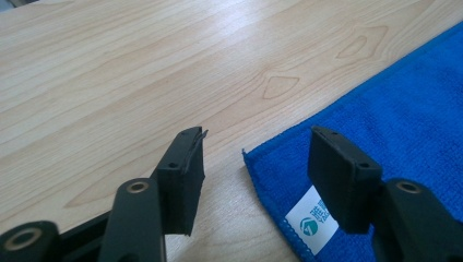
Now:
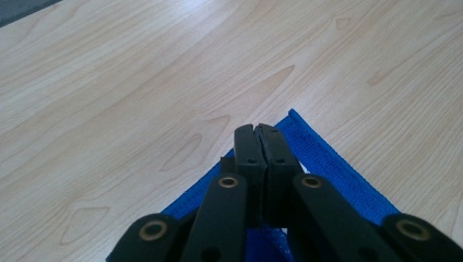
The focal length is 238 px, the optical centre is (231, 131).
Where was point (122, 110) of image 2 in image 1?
[291, 15]
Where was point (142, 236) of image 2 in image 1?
on the gripper
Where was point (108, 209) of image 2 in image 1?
[298, 79]
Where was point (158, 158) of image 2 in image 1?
[333, 49]
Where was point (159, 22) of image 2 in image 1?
out of view
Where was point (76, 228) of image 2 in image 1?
[274, 89]
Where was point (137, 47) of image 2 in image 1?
out of view
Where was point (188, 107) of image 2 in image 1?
[348, 18]
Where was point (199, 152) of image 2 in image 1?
[367, 48]
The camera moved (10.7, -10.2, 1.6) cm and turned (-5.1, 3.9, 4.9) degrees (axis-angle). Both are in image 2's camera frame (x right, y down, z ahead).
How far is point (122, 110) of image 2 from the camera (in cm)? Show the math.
In image 1: (291, 15)
Lens distortion: small
With the camera's turn undone = (291, 15) rotated by (5.1, -3.9, -4.9) degrees = (265, -15)
Disparity in x = 265 - 122 = 143 px
Pixels from centre = 265 - 231 = 34 px
Depth = (focal length * move right - pixels from centre * move ahead) / disparity = (238 * 10.7 - 34 * 1.6) / 143 = (2546.6 - 54.4) / 143 = 2492.2 / 143 = 17.4 cm
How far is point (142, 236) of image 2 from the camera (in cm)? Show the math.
In image 1: it moves with the camera, so can't triangulate
Depth ~ 5.5 cm
